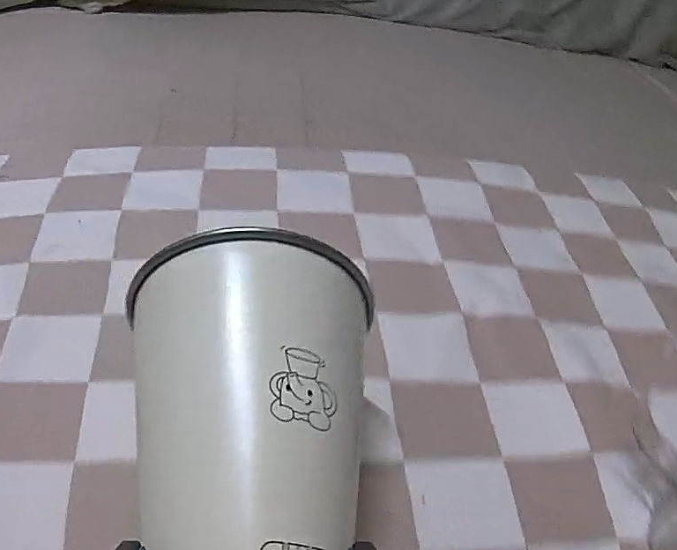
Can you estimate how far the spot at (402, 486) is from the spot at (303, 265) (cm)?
About 10.1cm
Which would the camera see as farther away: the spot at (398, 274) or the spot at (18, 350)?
The spot at (398, 274)
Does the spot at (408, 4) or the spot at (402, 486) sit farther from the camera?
The spot at (408, 4)
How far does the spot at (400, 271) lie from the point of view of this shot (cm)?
About 31.6cm
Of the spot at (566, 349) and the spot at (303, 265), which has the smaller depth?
The spot at (303, 265)
